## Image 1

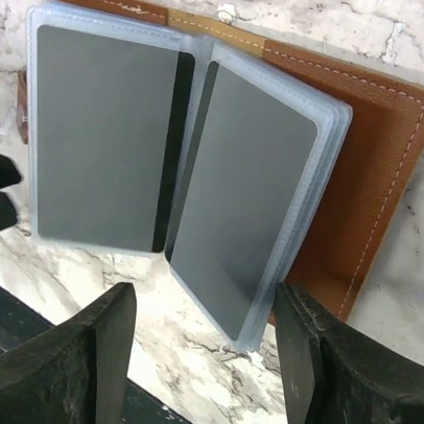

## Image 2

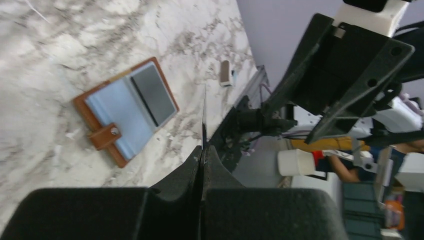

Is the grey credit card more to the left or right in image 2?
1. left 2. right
1
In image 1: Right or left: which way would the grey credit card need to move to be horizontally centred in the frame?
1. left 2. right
2
